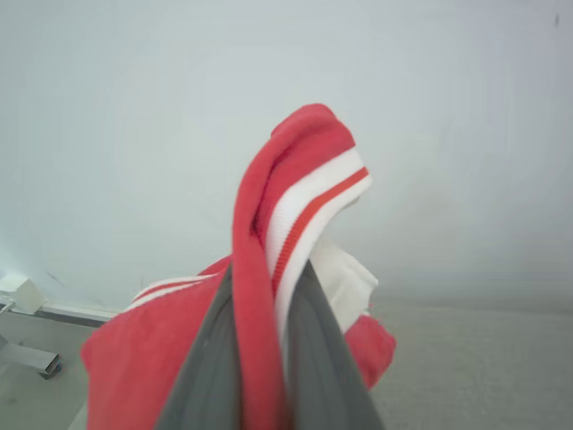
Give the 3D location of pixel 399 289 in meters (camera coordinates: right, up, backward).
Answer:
(0.174, -0.116, -0.450)

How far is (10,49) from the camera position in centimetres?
35.8

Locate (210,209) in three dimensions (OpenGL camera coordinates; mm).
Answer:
(-116, 9, -436)

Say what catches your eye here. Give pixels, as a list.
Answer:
- red-and-white garment (299, 149)

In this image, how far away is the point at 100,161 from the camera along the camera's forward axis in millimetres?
426

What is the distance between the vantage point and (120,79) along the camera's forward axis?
0.36 m

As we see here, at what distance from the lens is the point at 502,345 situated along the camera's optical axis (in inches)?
10.08

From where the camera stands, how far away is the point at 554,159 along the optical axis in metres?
0.33

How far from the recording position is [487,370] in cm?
23.6

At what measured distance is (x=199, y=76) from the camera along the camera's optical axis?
344 mm

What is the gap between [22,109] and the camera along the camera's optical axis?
0.40 metres

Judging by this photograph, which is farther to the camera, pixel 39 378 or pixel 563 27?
pixel 39 378

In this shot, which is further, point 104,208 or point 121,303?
point 121,303

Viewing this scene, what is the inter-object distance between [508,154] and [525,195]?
5.9 centimetres

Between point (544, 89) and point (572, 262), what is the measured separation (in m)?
0.23

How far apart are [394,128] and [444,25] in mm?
103

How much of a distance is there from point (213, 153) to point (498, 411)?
38.8 cm

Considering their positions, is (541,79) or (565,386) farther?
(541,79)
